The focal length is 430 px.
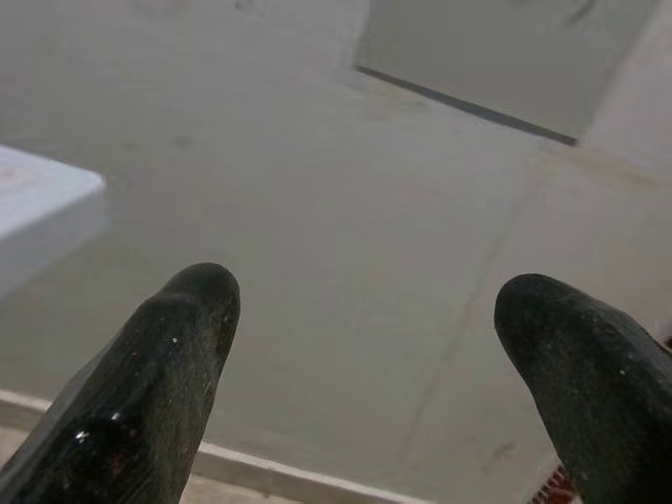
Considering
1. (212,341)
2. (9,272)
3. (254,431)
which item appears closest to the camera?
(212,341)

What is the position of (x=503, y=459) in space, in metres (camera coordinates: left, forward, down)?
(-0.305, 0.821, 0.399)

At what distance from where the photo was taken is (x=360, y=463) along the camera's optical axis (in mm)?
849

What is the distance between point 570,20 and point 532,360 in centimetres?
51.6

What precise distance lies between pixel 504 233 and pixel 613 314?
0.555 m

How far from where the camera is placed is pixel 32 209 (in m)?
0.301

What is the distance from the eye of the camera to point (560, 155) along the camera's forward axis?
0.544m

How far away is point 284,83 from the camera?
525mm

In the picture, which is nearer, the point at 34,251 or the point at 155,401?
the point at 155,401

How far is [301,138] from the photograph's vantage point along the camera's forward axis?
1.822 feet

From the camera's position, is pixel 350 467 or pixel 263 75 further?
pixel 350 467

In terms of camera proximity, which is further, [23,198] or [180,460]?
[23,198]

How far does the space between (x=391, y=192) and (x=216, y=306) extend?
512 millimetres

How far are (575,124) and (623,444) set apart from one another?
0.552 metres

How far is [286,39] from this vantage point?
1.649ft

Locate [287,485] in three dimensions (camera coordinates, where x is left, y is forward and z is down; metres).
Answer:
(0.117, 0.876, 0.480)

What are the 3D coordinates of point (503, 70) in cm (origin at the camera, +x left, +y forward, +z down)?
(-18.6, 50.0, -21.1)

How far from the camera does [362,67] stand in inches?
20.09

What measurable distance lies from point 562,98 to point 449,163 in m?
0.148

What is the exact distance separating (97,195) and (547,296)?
13.86 inches

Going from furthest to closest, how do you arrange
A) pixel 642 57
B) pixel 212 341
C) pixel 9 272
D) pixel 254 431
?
1. pixel 254 431
2. pixel 642 57
3. pixel 9 272
4. pixel 212 341

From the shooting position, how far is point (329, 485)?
864mm

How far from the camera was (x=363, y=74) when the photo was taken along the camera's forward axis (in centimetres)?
51.4
